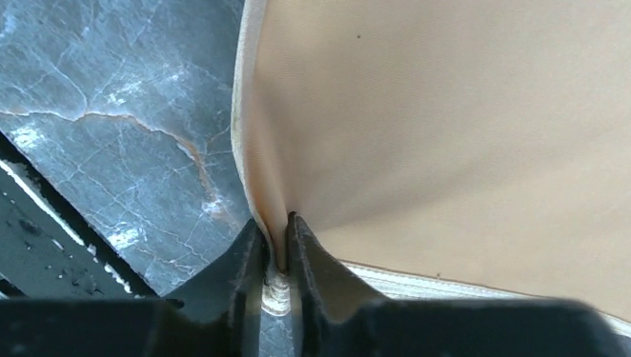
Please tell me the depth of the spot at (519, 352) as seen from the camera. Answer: 3.3 centimeters.
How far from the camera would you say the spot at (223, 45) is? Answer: 11.0 centimeters.
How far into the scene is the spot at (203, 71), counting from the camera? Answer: 11.4 centimeters.
